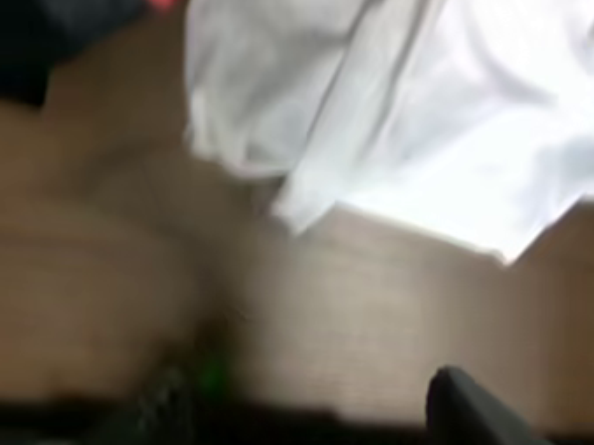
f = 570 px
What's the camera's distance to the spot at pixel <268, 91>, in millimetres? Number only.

289

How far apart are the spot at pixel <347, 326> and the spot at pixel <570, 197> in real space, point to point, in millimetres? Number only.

148

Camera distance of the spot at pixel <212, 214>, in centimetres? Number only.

32.4

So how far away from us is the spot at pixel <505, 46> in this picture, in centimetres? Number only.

26.9

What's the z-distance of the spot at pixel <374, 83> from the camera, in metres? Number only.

0.283

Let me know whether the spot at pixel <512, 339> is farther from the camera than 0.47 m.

Nope.

